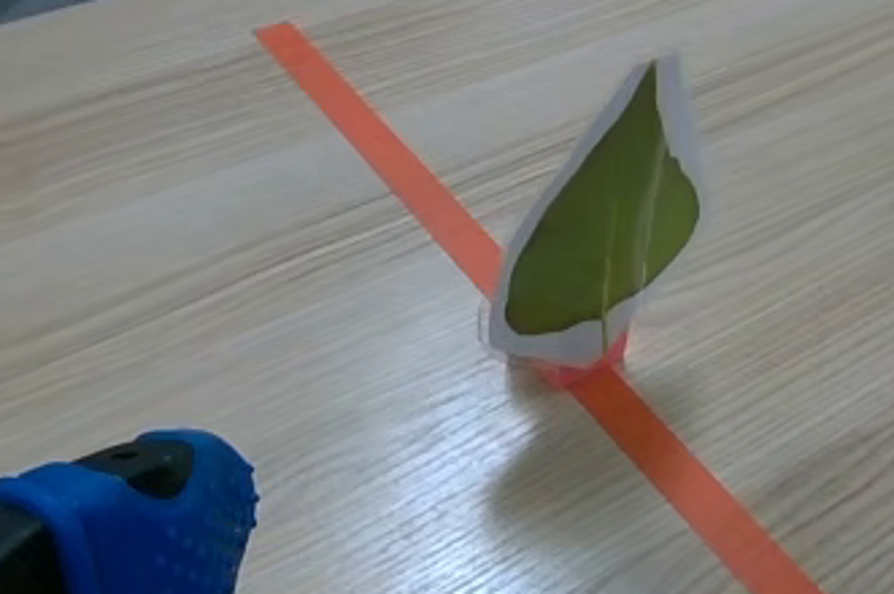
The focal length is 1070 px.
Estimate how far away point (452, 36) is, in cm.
51.6
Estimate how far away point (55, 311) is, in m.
0.39
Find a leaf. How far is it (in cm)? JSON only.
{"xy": [627, 209], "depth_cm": 32.8}
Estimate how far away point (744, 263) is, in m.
0.43
